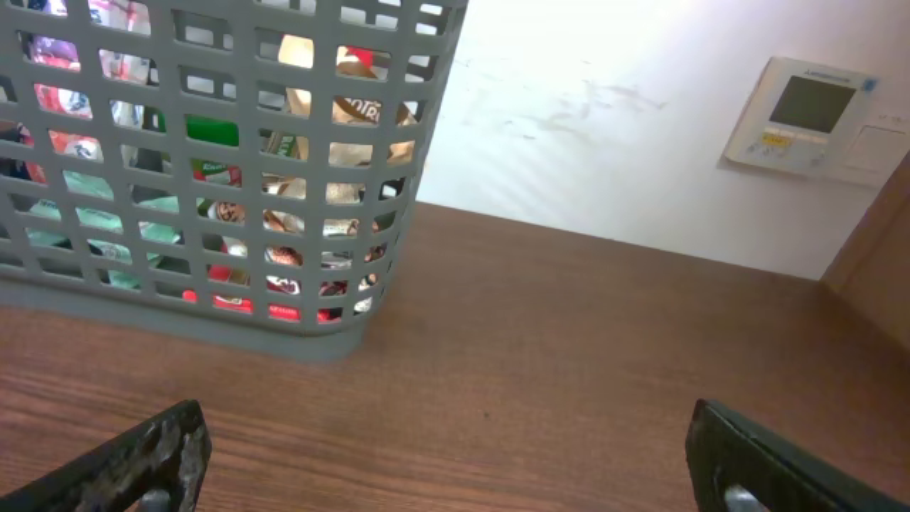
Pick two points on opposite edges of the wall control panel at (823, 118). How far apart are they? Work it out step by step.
Actual size ≈ 12.8 cm
Endpoints: (812, 175), (834, 68)
Size in pixels = sqrt((834 - 812)^2 + (175 - 68)^2) = 109 px
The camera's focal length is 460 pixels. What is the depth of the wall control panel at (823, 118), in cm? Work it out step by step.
Distance = focal length * actual size / size in pixels = 460 * 12.8 / 109 = 54.0 cm
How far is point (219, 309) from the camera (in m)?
0.306
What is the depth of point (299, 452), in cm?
27.4
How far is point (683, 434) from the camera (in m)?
0.088
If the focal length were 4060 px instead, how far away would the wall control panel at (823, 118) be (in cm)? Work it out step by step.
Distance = focal length * actual size / size in pixels = 4060 * 12.8 / 109 = 476.8 cm
